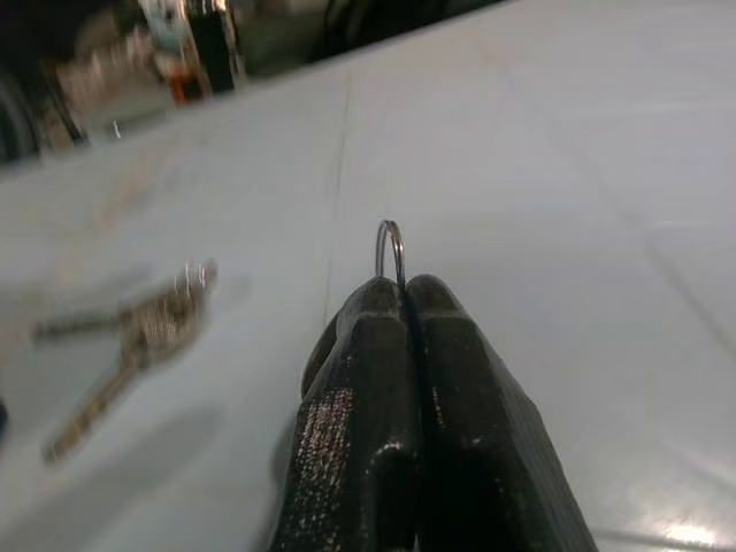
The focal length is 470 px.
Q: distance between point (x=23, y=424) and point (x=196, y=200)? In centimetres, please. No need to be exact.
13 centimetres
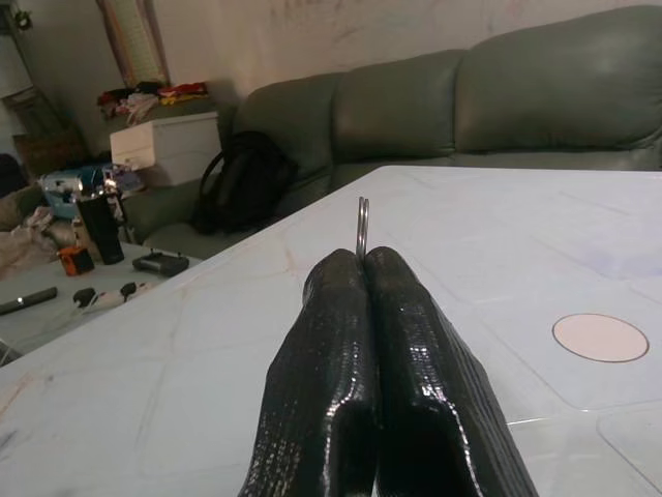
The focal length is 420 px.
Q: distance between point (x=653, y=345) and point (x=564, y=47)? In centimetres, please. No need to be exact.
102 centimetres
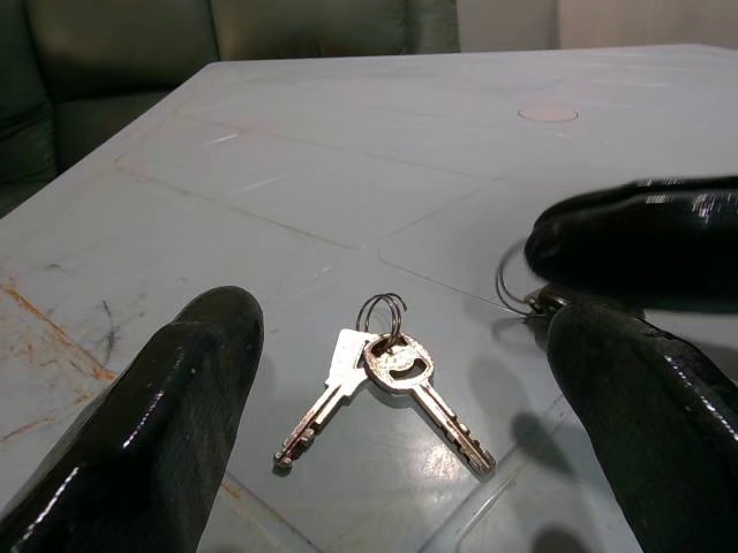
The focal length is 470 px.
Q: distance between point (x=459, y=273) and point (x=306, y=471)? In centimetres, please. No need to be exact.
10 centimetres
